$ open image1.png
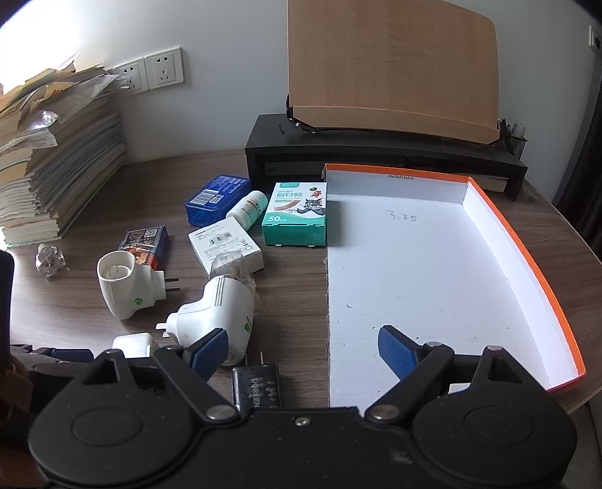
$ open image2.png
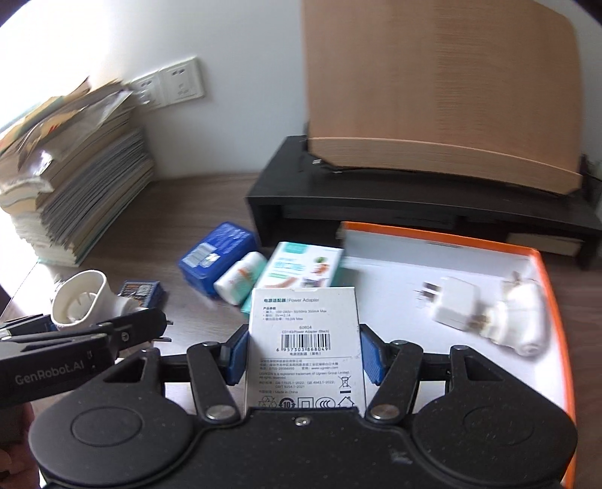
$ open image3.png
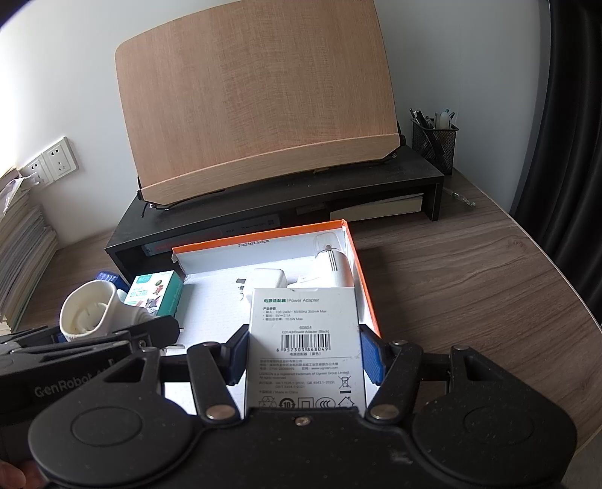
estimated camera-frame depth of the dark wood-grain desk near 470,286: 29.1 centimetres
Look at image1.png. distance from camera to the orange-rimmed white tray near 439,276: 28.1 centimetres
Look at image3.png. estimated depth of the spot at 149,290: 31.9 centimetres
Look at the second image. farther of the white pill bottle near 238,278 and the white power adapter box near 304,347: the white pill bottle
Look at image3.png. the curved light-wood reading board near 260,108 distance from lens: 33.4 centimetres
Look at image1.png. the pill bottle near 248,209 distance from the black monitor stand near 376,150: 19.7 centimetres
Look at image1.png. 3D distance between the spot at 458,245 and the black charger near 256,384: 28.7 centimetres
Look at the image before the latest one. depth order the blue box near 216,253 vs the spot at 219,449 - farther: the blue box near 216,253
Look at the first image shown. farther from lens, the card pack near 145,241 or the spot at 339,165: the spot at 339,165
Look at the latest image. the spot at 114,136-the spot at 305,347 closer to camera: the spot at 305,347
